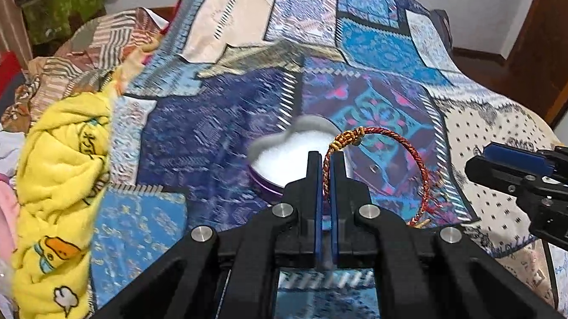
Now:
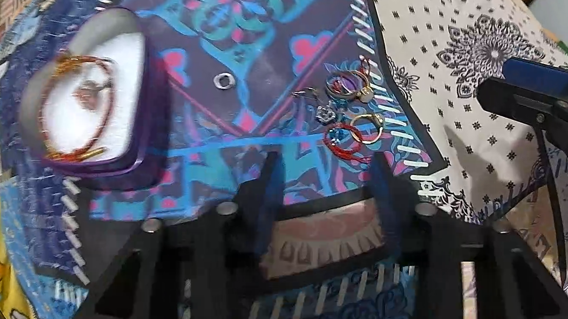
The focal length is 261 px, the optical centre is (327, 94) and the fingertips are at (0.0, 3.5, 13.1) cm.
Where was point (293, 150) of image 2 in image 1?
[407, 206]
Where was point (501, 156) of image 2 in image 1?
[511, 220]
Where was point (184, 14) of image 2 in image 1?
[347, 126]
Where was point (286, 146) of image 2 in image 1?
[404, 203]
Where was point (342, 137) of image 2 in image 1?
[429, 202]
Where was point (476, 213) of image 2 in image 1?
[495, 248]
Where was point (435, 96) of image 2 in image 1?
[476, 187]
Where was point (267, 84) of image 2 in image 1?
[396, 173]
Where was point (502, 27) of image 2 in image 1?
[522, 145]
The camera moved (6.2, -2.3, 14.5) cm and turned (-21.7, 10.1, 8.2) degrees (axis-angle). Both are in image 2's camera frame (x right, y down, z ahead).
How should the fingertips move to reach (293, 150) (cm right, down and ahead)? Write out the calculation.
Match in image 1: (407, 206)
Lens distortion: too large to triangulate
Depth ≈ 13.1 cm
Right of the camera = (x - centre x) * depth / focal length = (293 - 327) * 13.1 / 261 = -1.7 cm
Down from the camera = (y - centre y) * depth / focal length = (150 - 94) * 13.1 / 261 = 2.8 cm
From the fingertips = (right, down, depth) - fingertips = (-1.7, 2.8, 13.1) - (0.0, 3.5, 13.1) = (-1.7, -0.7, 0.0) cm
If I closed now, would that point be between the fingertips? yes
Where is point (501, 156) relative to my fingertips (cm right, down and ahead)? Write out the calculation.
Match in image 1: (511, 220)
Lens distortion: too large to triangulate
Depth ≈ 15.2 cm
Right of the camera ≈ 12.4 cm
Down from the camera ≈ 4.5 cm
From the fingertips = (right, down, depth) - fingertips = (12.4, 4.5, 15.2) - (0.0, 3.5, 13.1) = (12.4, 1.0, 2.1) cm
If I closed now, would that point be between the fingertips? no
